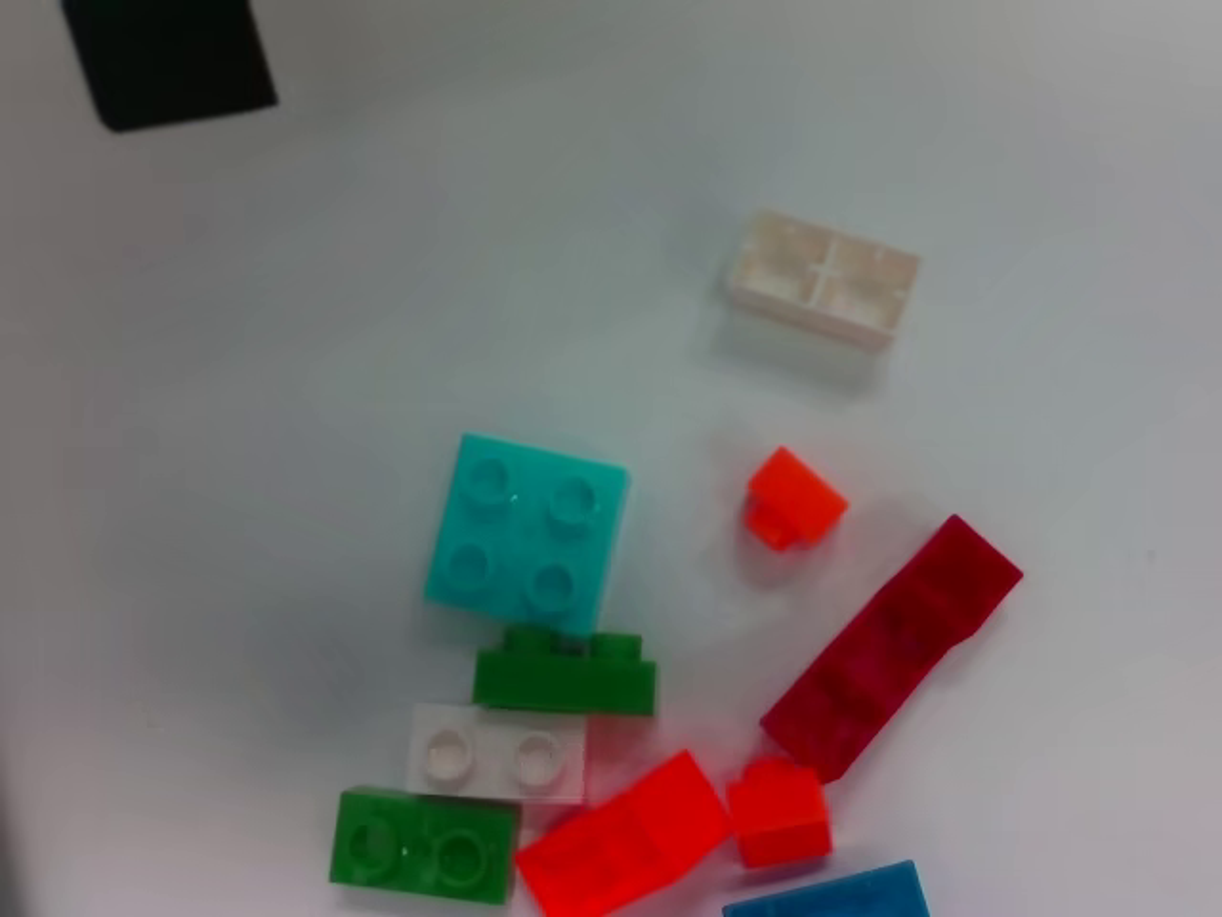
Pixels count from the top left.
> If a gripper carried one of them right in front of its camera, which would leave less of the scene visible, the small red block at (778, 810) or the teal block at (531, 514)?
the teal block
> Would a robot be mistaken if it reported that the small red block at (778, 810) appears left of the green block at (401, 841) in the camera image?
yes
> If the image is read out row by row starting from the top, is the teal block at (531, 514) reached after the green block at (401, 841)?
no
> Would the claim 'the white block at (478, 753) sits to the left of the small red block at (778, 810) from the camera's view' be a mistake?
no
> In a y-up frame laid over the photo, is the y component of the offset vector from the teal block at (531, 514) toward the small red block at (778, 810) positive or negative?
negative
> Suppose you set the small red block at (778, 810) and the teal block at (531, 514) one over the other. Which one could be fully concealed beneath the other, the teal block at (531, 514) or the small red block at (778, 810)?
the small red block
